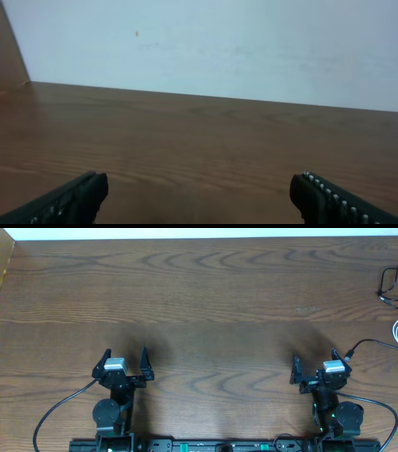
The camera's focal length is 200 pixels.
Prompt: So how far away from us is the pale wall @ x=205, y=43 in this picture (centimetres)? A rough figure will do.
Response: approx. 56 cm

Prompt: So how far away from us is pixel x=220, y=53 in this picture (centimetres)? A rough figure will do.
Response: approx. 57 cm

Prompt: So how far away from us is pixel x=116, y=94 in this picture (centimetres)? A rough figure will do.
Response: approx. 59 cm

Prompt: So how far away from us is pixel x=6, y=157 in this picture (centimetres)? A rough figure will do.
Response: approx. 35 cm

